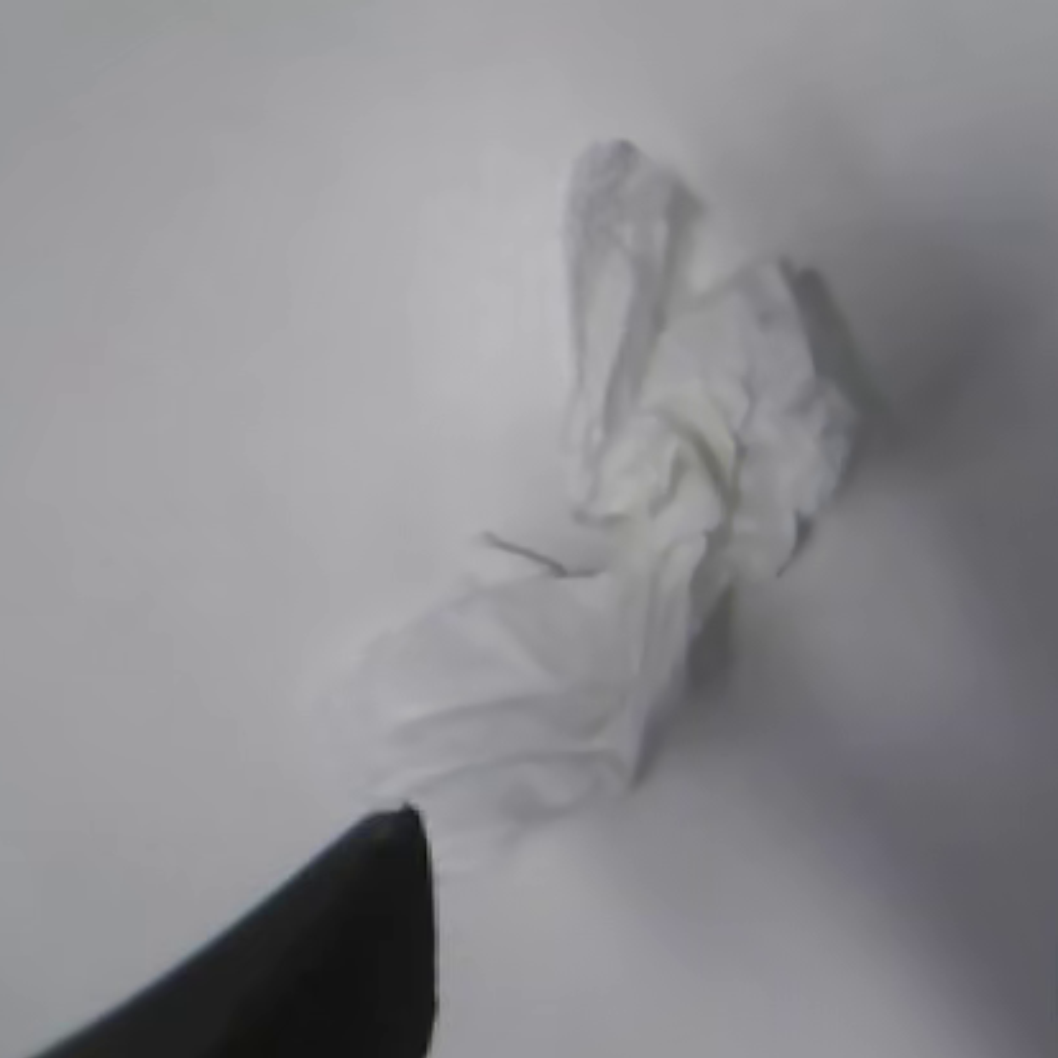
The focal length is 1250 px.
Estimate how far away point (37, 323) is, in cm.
19.9
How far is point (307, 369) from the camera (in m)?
0.200
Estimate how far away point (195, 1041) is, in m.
0.080
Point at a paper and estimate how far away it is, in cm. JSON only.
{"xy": [509, 704], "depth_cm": 20.3}
